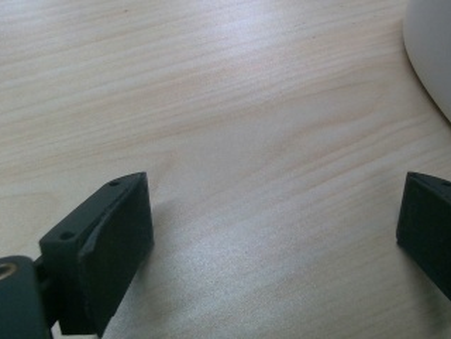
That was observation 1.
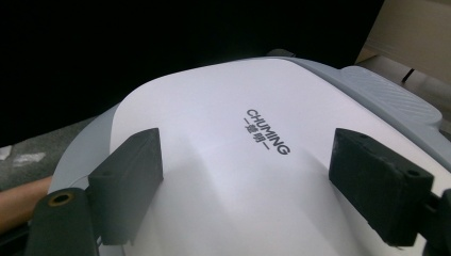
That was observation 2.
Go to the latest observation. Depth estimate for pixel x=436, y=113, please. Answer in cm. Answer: About 13.4 cm.
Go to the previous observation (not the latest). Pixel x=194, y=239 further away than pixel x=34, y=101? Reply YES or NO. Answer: NO
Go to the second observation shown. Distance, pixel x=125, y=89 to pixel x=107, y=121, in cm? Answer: Estimated: 123.9 cm.
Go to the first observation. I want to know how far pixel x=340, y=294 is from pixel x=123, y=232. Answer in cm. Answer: roughly 7.1 cm
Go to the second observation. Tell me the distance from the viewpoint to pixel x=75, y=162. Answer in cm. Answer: Looks like 13.6 cm.
